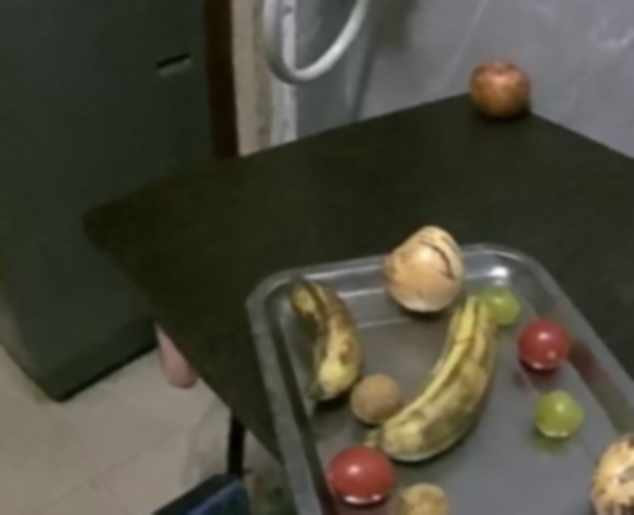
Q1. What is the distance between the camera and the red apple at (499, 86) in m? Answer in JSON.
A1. {"value_m": 0.739}

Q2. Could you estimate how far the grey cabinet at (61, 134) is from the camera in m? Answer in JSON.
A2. {"value_m": 1.242}

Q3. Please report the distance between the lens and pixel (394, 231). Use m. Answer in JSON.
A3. {"value_m": 0.580}

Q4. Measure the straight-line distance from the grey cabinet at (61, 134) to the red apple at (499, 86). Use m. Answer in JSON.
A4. {"value_m": 0.820}

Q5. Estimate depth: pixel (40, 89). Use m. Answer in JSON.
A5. {"value_m": 1.175}

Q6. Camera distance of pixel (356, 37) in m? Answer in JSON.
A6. {"value_m": 0.921}

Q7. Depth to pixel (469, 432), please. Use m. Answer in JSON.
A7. {"value_m": 0.401}

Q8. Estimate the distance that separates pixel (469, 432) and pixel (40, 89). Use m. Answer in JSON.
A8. {"value_m": 1.034}

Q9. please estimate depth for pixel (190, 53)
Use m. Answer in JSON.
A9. {"value_m": 1.342}

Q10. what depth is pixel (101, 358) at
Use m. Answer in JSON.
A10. {"value_m": 1.506}

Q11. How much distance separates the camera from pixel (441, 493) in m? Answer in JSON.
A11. {"value_m": 0.334}

